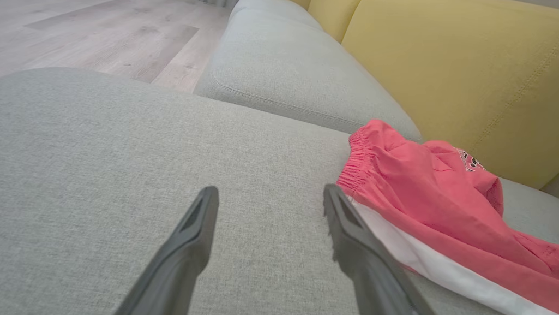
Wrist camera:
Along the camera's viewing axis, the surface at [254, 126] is 0.350 meters out.
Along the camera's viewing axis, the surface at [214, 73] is 0.578 meters out.
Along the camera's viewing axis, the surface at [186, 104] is 0.355 meters out.
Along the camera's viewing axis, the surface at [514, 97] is 0.552 meters out.
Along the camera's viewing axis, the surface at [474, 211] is 0.239 meters out.
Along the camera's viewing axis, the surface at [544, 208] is 0.431 meters out.
